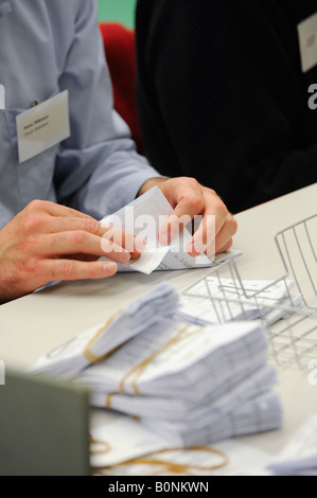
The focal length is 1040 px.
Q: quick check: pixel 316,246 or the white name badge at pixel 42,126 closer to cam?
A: pixel 316,246
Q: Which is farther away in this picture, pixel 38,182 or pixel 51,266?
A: pixel 38,182
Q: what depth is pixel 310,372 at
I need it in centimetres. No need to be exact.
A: 77
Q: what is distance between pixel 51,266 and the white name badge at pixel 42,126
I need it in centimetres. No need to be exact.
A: 29
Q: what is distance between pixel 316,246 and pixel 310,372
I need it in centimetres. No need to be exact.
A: 25
